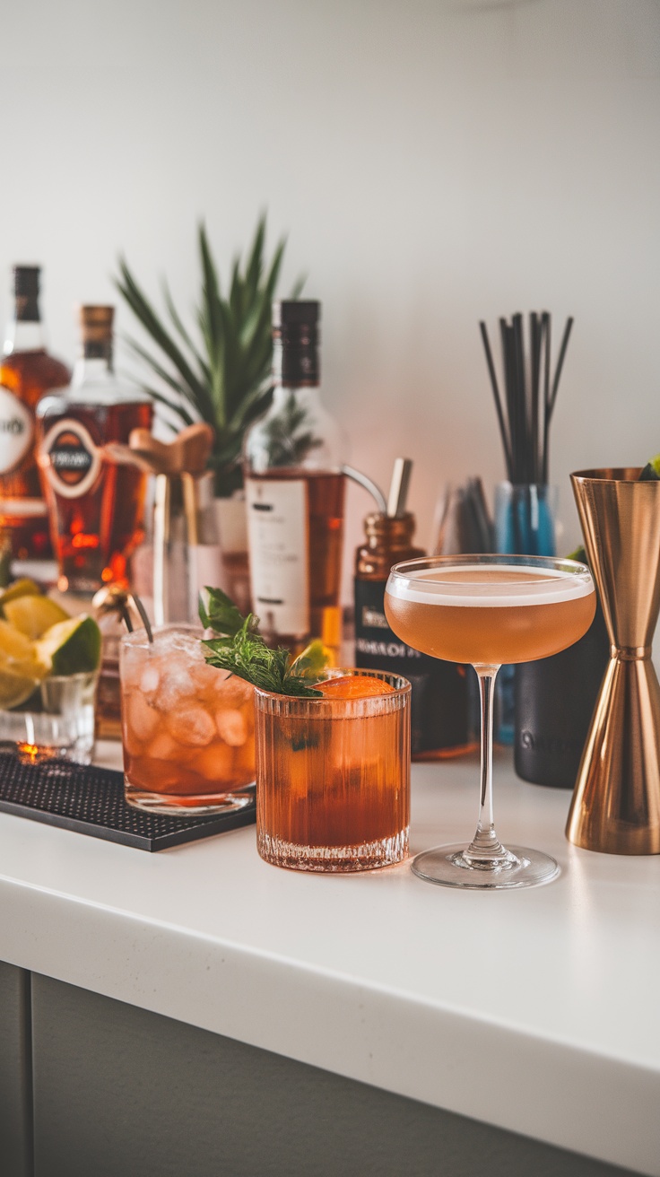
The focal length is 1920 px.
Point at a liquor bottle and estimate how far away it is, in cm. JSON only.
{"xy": [297, 492], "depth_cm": 117.0}
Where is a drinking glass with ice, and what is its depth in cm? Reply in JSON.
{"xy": [184, 727], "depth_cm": 98.9}
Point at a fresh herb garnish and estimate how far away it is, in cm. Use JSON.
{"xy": [252, 649], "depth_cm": 94.3}
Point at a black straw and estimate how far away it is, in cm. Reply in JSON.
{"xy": [526, 392], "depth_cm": 115.6}
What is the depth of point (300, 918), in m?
0.868
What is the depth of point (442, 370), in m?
1.224
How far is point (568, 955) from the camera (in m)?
0.831
